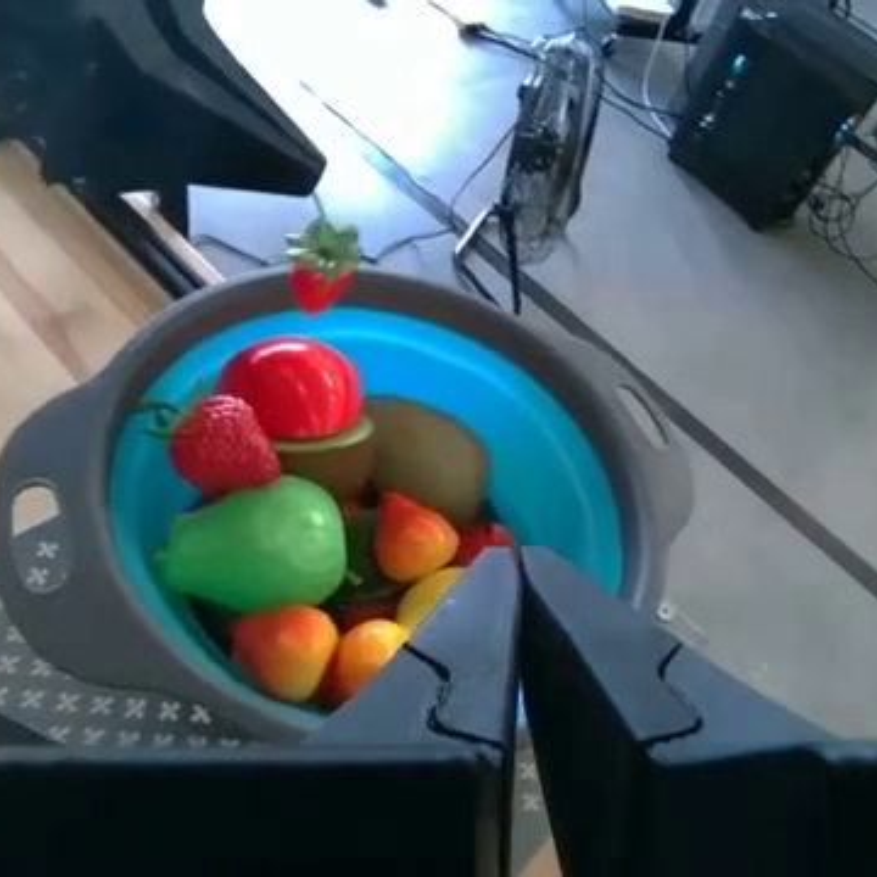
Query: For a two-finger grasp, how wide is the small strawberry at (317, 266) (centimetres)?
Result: Probably around 2.5 centimetres.
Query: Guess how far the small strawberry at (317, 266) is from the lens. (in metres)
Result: Its depth is about 0.283 metres.
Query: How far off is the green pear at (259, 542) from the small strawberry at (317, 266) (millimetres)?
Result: That's roughly 101 millimetres.
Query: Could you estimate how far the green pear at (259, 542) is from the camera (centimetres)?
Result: Maybe 25.1 centimetres.
